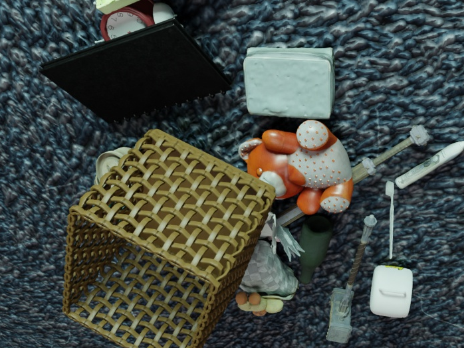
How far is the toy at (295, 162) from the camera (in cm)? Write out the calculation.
Opposite edges: (239, 155), (348, 156)
Physical size across the line of sight ≈ 17.2 cm
Size in the image = sqrt((348 - 239)^2 + (156 - 155)^2) = 109 px
Focal length ≈ 610 px
Depth = focal length * physical size / size in the image = 610 * 17.2 / 109 = 96.3 cm
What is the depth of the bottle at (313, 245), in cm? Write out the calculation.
Opposite edges: (322, 214), (301, 282)
Physical size across the line of sight ≈ 13.4 cm
Size in the image = sqrt((322 - 301)^2 + (282 - 214)^2) = 71 px
Depth = focal length * physical size / size in the image = 610 * 13.4 / 71 = 115.1 cm
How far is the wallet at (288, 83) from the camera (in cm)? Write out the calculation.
Opposite edges: (244, 83), (334, 83)
Physical size across the line of sight ≈ 13.0 cm
Size in the image = 334 - 244 = 90 px
Depth = focal length * physical size / size in the image = 610 * 13.0 / 90 = 88.1 cm
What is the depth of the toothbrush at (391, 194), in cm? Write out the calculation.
Opposite edges: (390, 180), (390, 259)
Physical size across the line of sight ≈ 12.3 cm
Size in the image = 259 - 180 = 79 px
Depth = focal length * physical size / size in the image = 610 * 12.3 / 79 = 95.0 cm
